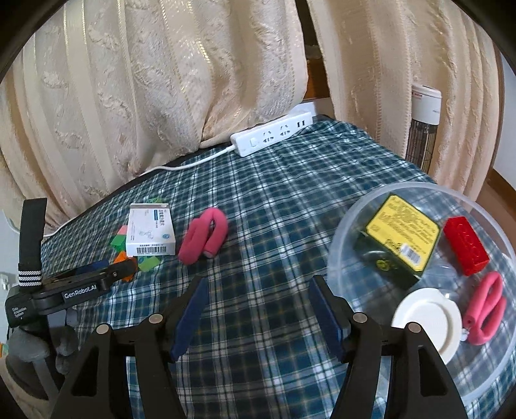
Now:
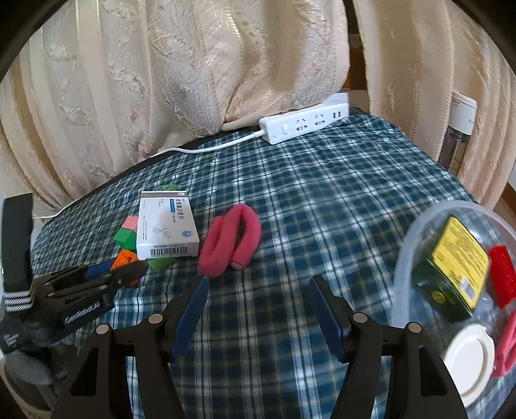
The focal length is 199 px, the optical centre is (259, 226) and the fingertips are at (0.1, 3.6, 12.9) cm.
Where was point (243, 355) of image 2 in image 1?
[213, 325]
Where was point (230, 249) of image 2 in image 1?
[202, 242]
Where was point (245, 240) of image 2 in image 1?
[214, 235]
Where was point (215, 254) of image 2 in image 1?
[191, 247]
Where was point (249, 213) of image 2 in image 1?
[218, 214]
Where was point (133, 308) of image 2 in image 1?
[128, 298]
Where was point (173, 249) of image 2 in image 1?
[155, 248]
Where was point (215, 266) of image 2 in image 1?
[190, 256]
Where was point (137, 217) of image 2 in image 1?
[127, 224]
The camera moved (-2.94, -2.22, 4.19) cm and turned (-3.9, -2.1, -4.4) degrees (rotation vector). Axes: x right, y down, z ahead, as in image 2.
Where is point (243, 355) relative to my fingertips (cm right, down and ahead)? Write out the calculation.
Same point in image 1: (213, 325)
Lens distortion: too large to triangulate
Depth by eye ≈ 12.4 cm
Right of the camera ≈ -1.2 cm
Down from the camera ≈ 9.5 cm
From the fingertips = (right, down, depth) - fingertips = (-1.2, 9.5, 12.4) - (0.1, 3.6, 12.9) = (-1.3, 5.9, -0.5) cm
Between the fingers? no
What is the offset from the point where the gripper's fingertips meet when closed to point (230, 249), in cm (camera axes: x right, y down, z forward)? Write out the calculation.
Same point in image 1: (202, 242)
Lens distortion: small
With the camera's turn undone = (202, 242) rotated by (3.9, 2.1, 4.4) degrees = (209, 224)
Disparity in y = 224 - 249 = -25 px
Pixels from centre = 224 - 226 = -2 px
Depth = (focal length × move down - pixels from centre × move ahead) / disparity = (199 × (-2.22) - (-2) × 4.19) / (-25) = (-441.78 - (-8.38)) / (-25) = -433.4 / (-25) = 17.3 cm
Right of the camera = (x - centre x) × depth / focal length = (230 - 259) × 17.3 / 199 = -2.5 cm
Down from the camera = (y - centre y) × depth / focal length = (249 - 226) × 17.3 / 199 = 2.0 cm
From the fingertips = (right, down, depth) - fingertips = (-2.5, 2.0, 17.3) - (0.1, 3.6, 12.9) = (-2.6, -1.6, 4.4) cm
Between the fingers? no
